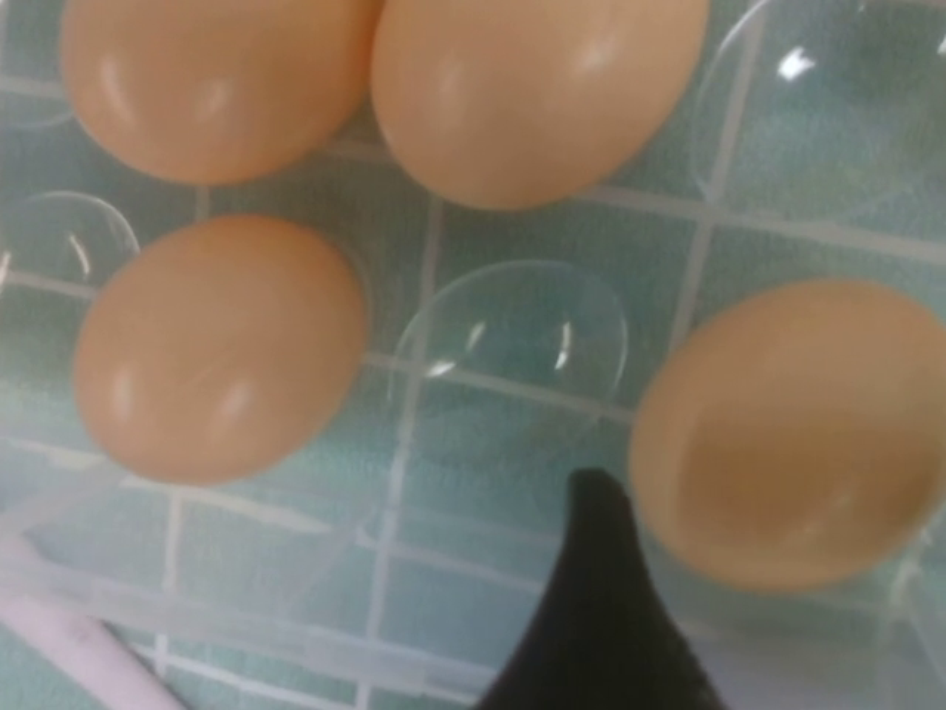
camera range to the egg at column 222, row 346 (centimetres): 14.0
true width of the egg at column 222, row 346 (centimetres): 5.1
